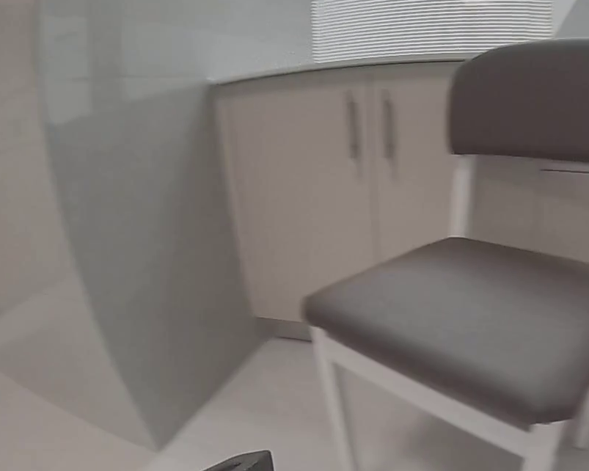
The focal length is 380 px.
From the camera's point of view, is pixel (x=378, y=271) or pixel (x=394, y=104) farther away? Pixel (x=394, y=104)
Depth of pixel (x=345, y=33) minus depth of pixel (x=411, y=281)? 80.1 centimetres
Find the depth of pixel (x=345, y=326). 44.2 centimetres
Which of pixel (x=232, y=380) or pixel (x=514, y=103) is the shorter distance from the camera? Pixel (x=514, y=103)
